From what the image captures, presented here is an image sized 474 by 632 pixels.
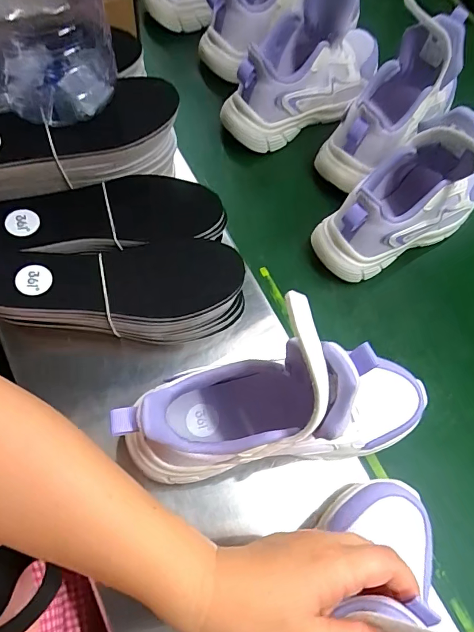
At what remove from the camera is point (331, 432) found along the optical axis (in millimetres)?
259

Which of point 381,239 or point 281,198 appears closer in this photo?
point 381,239

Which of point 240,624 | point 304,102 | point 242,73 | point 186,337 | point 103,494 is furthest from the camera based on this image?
point 304,102

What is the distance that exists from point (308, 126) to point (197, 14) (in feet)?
0.653

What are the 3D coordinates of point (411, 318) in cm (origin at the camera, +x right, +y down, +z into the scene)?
(19.6, 0.3, 47.1)

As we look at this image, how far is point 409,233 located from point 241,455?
0.290m

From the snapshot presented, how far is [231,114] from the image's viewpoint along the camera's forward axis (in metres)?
0.499

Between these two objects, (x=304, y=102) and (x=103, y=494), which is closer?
(x=103, y=494)

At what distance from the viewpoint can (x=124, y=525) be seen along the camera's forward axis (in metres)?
0.212

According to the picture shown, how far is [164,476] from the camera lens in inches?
12.62

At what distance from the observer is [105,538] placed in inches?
8.25

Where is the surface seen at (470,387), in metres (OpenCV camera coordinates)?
(0.249, 0.077, 0.444)

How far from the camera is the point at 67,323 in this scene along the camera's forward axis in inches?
14.24

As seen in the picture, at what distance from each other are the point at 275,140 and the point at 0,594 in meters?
0.491

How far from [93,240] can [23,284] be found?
68mm

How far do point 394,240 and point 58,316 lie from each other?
32.2 cm

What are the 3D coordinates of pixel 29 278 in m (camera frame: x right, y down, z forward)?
(-0.167, -0.030, 0.347)

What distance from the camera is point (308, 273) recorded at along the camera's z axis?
0.484 metres

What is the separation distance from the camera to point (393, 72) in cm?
47.5

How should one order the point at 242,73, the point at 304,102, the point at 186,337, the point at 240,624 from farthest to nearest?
the point at 304,102 > the point at 242,73 > the point at 186,337 > the point at 240,624

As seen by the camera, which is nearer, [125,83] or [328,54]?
[125,83]

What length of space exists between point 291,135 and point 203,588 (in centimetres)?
48.5

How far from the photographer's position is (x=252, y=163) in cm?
54.1
